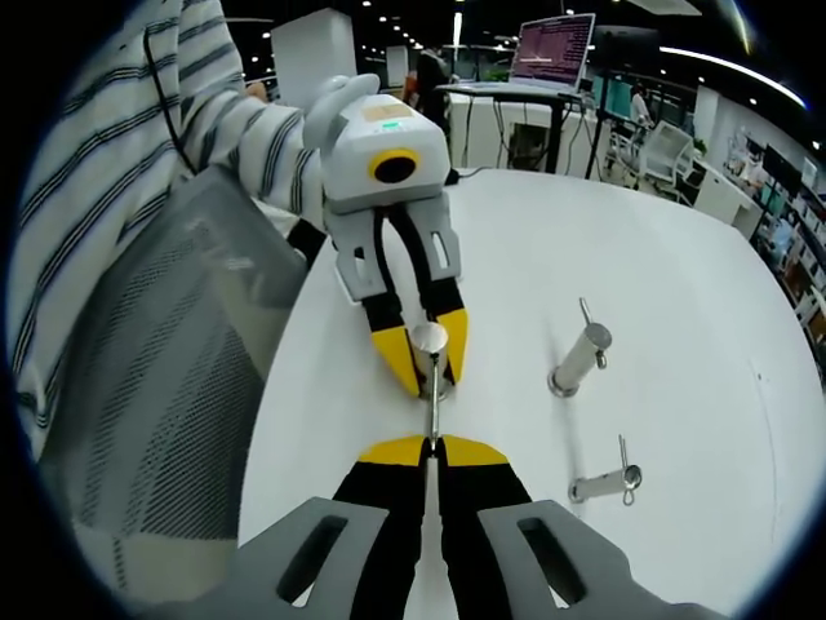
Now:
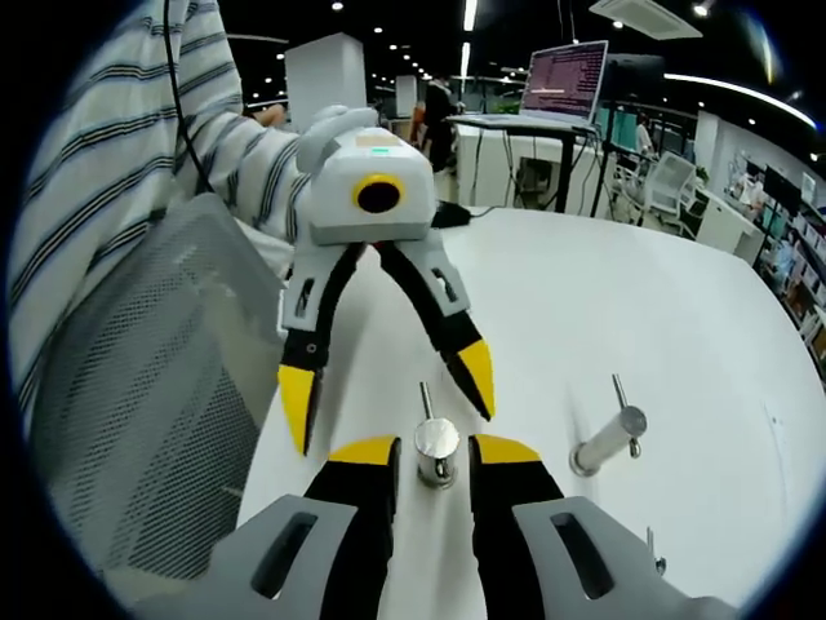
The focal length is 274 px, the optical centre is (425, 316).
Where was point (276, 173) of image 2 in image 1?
[277, 147]
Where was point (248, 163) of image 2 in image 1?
[248, 138]
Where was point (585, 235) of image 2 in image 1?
[569, 193]
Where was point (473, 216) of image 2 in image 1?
[461, 176]
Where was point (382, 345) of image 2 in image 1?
hidden
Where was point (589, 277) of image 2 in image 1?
[570, 229]
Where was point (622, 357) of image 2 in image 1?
[600, 298]
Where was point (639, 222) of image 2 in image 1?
[634, 188]
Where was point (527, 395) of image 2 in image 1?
[509, 325]
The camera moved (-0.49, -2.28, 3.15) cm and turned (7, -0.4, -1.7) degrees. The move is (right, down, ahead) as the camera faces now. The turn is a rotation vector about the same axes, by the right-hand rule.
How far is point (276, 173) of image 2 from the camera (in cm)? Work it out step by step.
Same point in image 1: (277, 147)
Lens distortion: too large to triangulate
Estimated depth ≈ 19.2 cm
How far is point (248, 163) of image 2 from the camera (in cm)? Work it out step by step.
Same point in image 1: (248, 138)
Lens distortion: too large to triangulate
Estimated depth ≈ 18.6 cm
